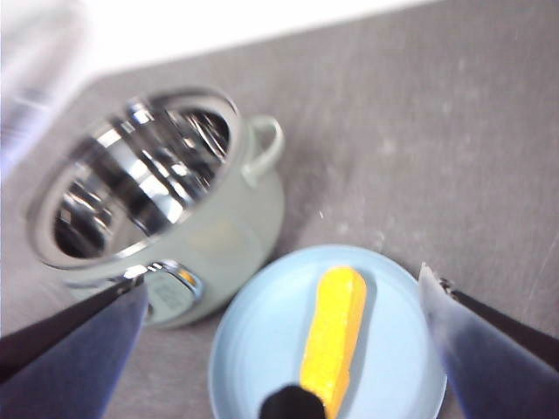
1. What left-right shift would put the TCP in line with the yellow corn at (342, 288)?
[A] 48 millimetres right [B] 48 millimetres left
A
2. Q: in the tool frame, how should the end effector translate to align with the plate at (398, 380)?
[A] 87 millimetres left, then 163 millimetres up [B] 87 millimetres right, then 163 millimetres up [C] 87 millimetres left, then 163 millimetres down [D] 87 millimetres right, then 163 millimetres down
D
3. If the gripper moves 51 millimetres in the direction it points, is it still short of the plate, or not?
[A] No [B] Yes
B
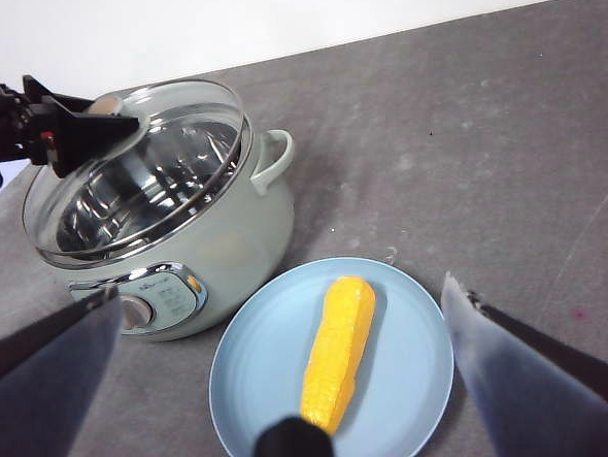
4. What left-right shift would put the TCP in line with the plate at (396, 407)?
[A] 81 millimetres right [B] 81 millimetres left
A
5. Q: in the tool frame, how should the end effector translate to align with the yellow corn?
[A] 41 millimetres left, then 158 millimetres up [B] 41 millimetres left, then 158 millimetres down [C] 41 millimetres right, then 158 millimetres up [D] 41 millimetres right, then 158 millimetres down
D
6. If the gripper moves 230 millimetres in the direction it points, is it still short of the lid, or not?
[A] No [B] Yes
B
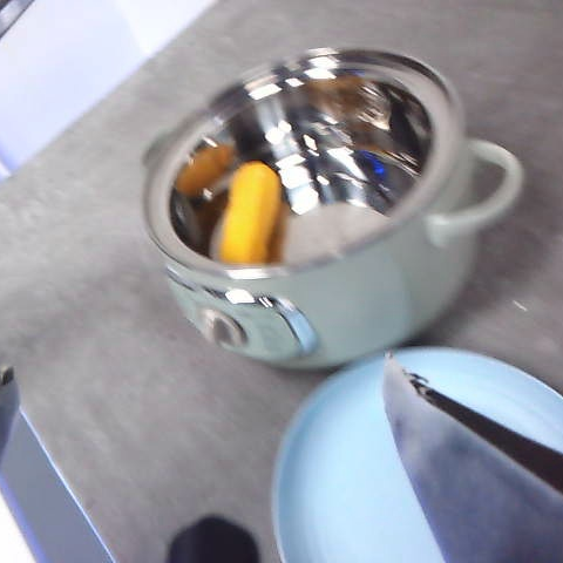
7. What left-right shift would put the TCP in line with the plate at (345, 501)?
[A] 93 millimetres left [B] 93 millimetres right
B
8. If the gripper moves 100 millimetres in the direction it points, is it still short of the plate, or not?
[A] Yes [B] No
A
